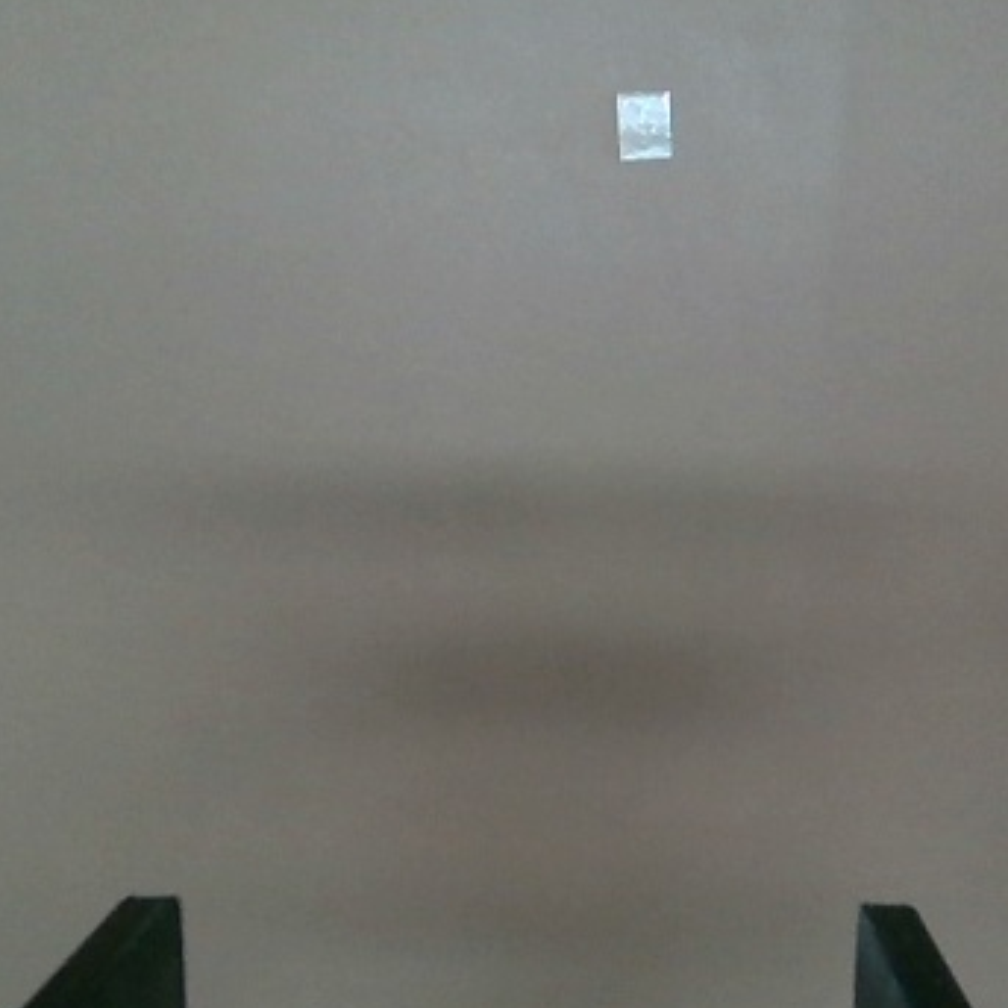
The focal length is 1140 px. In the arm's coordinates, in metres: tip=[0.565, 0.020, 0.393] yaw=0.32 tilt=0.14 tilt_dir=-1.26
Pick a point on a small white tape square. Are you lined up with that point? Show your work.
Small white tape square: pixel (645, 124)
Going straight down, the gripper lands at: (575, 442)
Error right in the image ≈ 0.035 m
Error up in the image ≈ 0.146 m
Image right, in the arm's axes = (cos(yaw), sin(yaw)) = (cos(0.32), sin(0.32)) = (0.949, 0.315)
Image up, in the arm's axes = (-sin(yaw), cos(yaw)) = (-0.315, 0.949)
Move = error right × image right + error up × image up = 0.035 × (0.949, 0.315) + 0.146 × (-0.315, 0.949) = (-0.013, 0.150) m
Target = tip + move = (0.565, 0.020) + (-0.013, 0.150) = (0.552, 0.170) m
Distance to move = √((-0.013)² + 0.150²) = 0.151 m
Lined up (within 0.02 m)? 0.151 ≥ 0.02, so no
